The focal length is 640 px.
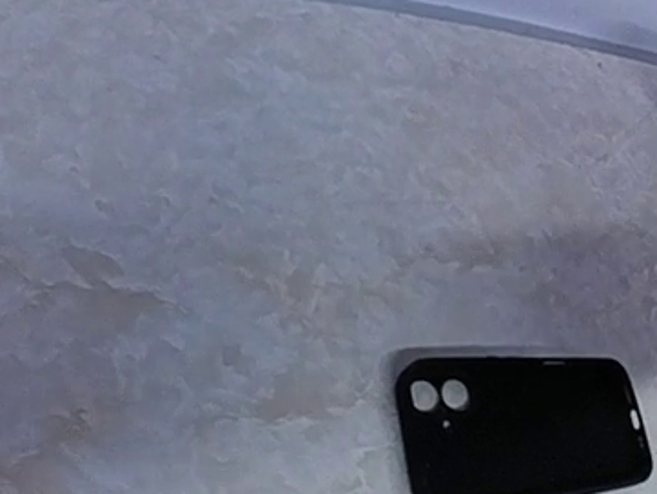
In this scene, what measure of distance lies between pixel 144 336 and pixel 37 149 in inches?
4.26

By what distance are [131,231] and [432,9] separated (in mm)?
339

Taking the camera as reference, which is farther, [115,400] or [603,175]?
[603,175]

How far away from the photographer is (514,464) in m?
0.288

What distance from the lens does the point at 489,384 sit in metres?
0.310

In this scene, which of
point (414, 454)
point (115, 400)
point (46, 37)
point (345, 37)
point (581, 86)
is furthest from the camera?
point (581, 86)

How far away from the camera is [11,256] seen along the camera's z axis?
256 mm

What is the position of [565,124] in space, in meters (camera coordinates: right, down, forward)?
(0.184, -0.095, 0.472)

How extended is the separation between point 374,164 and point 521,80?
18.8cm

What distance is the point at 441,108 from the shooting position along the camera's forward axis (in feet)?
1.378

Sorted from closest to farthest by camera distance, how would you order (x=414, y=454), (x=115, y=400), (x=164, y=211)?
(x=115, y=400), (x=414, y=454), (x=164, y=211)

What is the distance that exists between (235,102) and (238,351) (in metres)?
0.148

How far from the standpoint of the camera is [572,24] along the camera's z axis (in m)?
0.583

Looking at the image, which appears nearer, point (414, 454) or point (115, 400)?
point (115, 400)

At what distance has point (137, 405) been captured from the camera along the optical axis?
0.246 meters

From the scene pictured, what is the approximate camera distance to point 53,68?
1.037 feet

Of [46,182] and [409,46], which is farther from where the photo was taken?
[409,46]

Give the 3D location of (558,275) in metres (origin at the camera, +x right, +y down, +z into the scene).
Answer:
(0.141, 0.018, 0.377)

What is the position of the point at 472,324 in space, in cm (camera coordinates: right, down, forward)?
(7.6, 4.1, 33.1)

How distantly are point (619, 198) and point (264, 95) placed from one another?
27.6 centimetres

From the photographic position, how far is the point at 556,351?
1.128 feet

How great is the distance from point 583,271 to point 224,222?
0.229 metres

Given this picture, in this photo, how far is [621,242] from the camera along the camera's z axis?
1.376 feet
